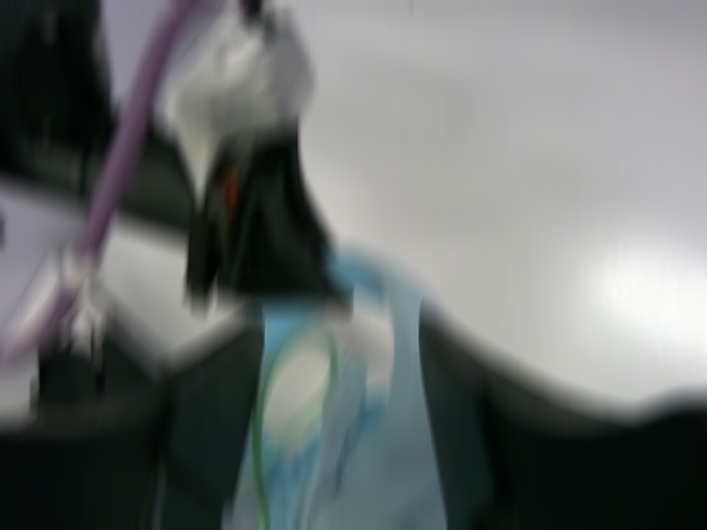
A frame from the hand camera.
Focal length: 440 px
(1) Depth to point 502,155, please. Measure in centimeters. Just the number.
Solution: 43.6
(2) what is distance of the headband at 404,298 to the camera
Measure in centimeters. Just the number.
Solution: 19.8
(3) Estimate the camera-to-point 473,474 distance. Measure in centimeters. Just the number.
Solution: 8.1
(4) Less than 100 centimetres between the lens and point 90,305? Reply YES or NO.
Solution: YES
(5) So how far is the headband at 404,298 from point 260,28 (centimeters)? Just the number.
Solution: 12.4
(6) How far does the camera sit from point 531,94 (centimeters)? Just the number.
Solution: 43.7
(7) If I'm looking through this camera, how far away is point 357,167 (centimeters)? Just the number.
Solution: 50.2
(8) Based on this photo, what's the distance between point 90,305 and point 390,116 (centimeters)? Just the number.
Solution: 49.9
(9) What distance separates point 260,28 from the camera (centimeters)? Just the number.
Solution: 16.4
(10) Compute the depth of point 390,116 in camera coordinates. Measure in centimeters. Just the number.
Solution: 49.9
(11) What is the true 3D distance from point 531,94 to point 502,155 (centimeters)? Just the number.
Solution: 6.9
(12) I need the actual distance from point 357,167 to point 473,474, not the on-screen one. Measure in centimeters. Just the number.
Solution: 44.9
